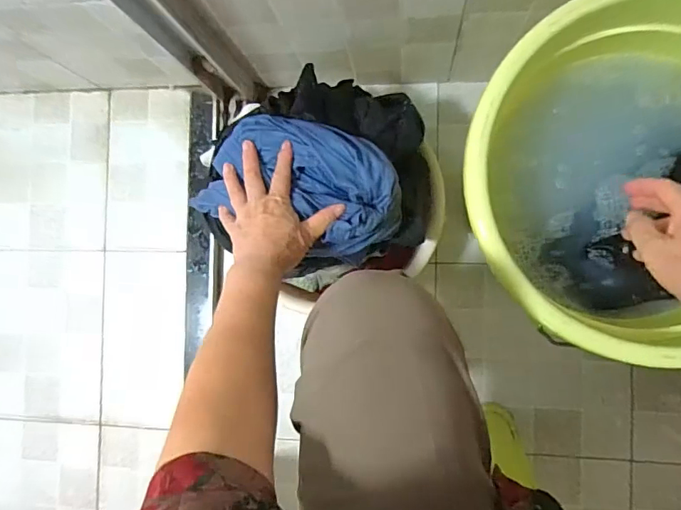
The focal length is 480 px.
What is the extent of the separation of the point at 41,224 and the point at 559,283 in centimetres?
84.9

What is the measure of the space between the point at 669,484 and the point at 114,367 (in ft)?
2.995

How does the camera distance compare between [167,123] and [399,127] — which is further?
[167,123]

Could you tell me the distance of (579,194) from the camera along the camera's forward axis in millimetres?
553

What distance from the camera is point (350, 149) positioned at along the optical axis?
52.7 centimetres

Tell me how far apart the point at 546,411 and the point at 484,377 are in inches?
4.15

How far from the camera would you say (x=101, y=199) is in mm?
833

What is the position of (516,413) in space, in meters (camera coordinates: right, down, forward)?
(0.282, 0.253, 0.762)

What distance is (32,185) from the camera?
2.797ft

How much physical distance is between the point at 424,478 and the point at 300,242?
0.260 metres

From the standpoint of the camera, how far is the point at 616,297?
547 millimetres

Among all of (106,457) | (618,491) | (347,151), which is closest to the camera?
(347,151)

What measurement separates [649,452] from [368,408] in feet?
2.081

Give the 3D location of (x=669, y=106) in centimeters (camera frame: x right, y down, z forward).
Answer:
(37.8, -17.1, 54.8)

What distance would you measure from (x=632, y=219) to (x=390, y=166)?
24.0cm

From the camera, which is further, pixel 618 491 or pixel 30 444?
pixel 30 444

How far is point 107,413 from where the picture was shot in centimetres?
82.3

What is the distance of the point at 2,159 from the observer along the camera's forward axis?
868 millimetres

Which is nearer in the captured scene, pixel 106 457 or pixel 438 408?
pixel 438 408

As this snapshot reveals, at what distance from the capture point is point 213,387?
1.158 feet

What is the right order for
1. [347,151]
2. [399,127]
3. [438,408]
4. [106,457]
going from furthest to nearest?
[106,457], [399,127], [347,151], [438,408]

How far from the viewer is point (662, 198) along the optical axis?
1.330 feet

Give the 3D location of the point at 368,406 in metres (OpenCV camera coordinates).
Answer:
(0.019, 0.103, 0.324)
